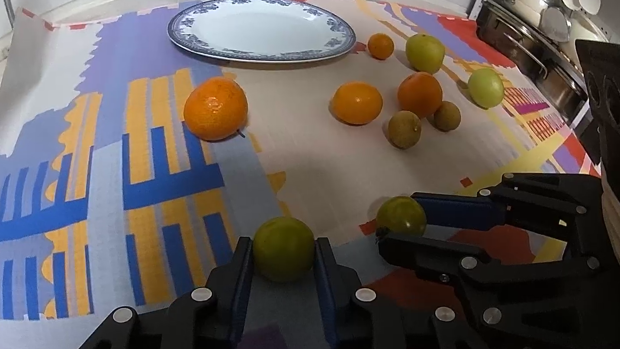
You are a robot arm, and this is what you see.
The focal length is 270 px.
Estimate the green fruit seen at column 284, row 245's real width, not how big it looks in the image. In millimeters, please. 26
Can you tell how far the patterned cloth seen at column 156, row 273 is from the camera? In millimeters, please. 114
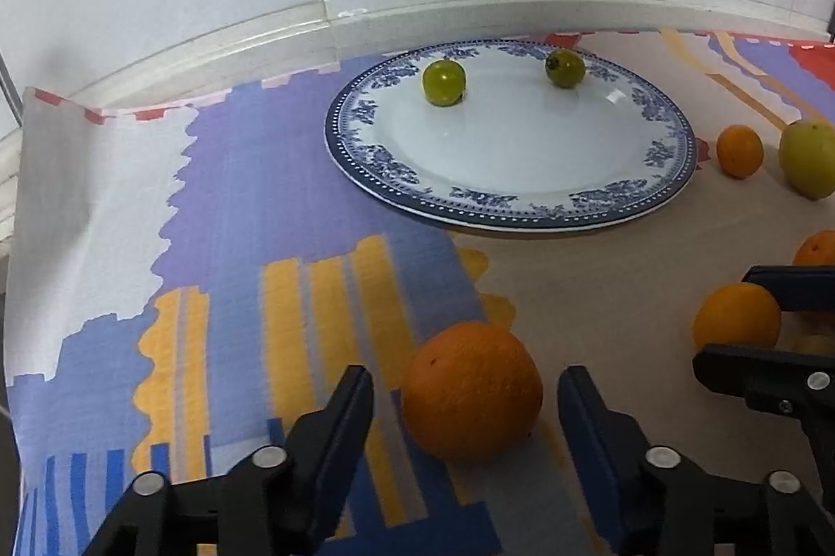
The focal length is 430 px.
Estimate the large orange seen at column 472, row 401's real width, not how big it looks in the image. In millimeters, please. 40
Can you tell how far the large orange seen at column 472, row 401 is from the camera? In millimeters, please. 106
